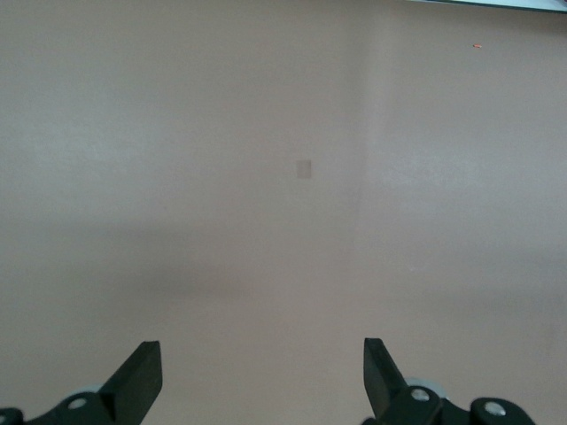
what is distance between the point at [510, 123] and the point at [372, 245]
I need it in inches. 11.9
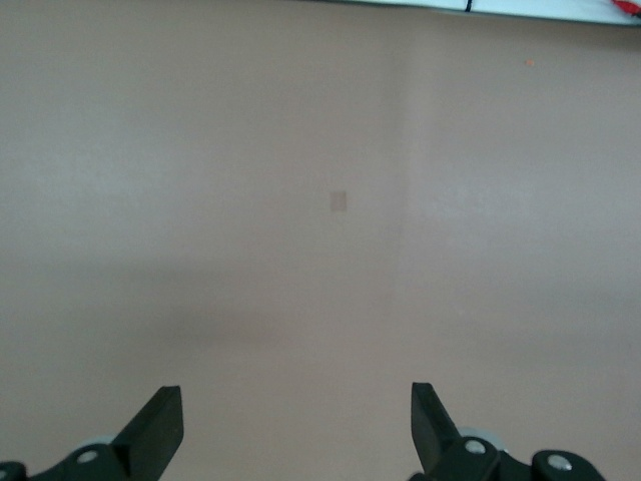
what is distance between the point at [541, 435] and the point at [238, 295]
I need it in inches. 19.9
